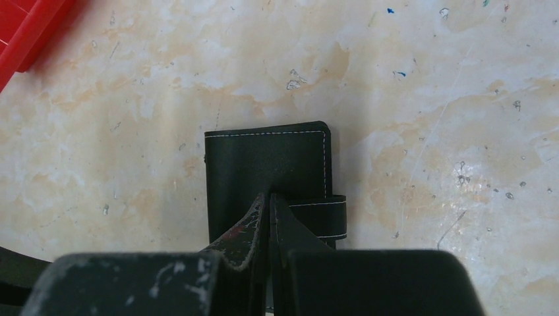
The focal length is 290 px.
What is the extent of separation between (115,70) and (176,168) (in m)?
0.092

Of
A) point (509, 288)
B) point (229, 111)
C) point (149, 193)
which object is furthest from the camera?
point (149, 193)

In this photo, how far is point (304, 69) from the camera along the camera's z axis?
165 mm

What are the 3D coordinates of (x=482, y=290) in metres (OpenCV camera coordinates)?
(0.099, 0.064, 0.137)

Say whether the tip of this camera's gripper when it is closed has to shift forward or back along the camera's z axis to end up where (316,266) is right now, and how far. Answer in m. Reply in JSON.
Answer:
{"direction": "back", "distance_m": 0.117}

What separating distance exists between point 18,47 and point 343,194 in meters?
0.250

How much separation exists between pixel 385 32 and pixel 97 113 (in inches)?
8.33

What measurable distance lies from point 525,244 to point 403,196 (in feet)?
0.186

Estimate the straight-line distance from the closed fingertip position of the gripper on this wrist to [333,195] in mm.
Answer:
35

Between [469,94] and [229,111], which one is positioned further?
[229,111]

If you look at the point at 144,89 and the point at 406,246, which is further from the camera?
the point at 144,89

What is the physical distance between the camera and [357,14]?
0.155 metres

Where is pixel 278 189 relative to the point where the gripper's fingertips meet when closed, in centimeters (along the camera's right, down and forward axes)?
(0.3, -0.4, 0.9)

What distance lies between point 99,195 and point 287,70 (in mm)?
173

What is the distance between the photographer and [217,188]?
6.61 inches

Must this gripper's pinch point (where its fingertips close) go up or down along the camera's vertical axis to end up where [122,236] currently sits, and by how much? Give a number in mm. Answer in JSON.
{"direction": "down", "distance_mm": 37}

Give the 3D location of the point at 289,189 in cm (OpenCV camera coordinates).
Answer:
(0.5, 1.6, 15.6)

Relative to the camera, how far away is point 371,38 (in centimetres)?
15.3

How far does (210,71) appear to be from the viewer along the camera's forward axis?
0.186 metres

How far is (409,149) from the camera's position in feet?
0.484

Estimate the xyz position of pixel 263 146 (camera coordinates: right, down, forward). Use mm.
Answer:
(-9, -7, 158)

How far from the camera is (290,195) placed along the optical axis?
157mm

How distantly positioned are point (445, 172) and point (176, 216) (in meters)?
0.167

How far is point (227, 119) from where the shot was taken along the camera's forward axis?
182 mm

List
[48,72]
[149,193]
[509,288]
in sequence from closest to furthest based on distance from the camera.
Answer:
[509,288], [149,193], [48,72]

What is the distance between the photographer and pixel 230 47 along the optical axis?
0.593 feet

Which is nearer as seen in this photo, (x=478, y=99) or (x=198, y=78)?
(x=478, y=99)
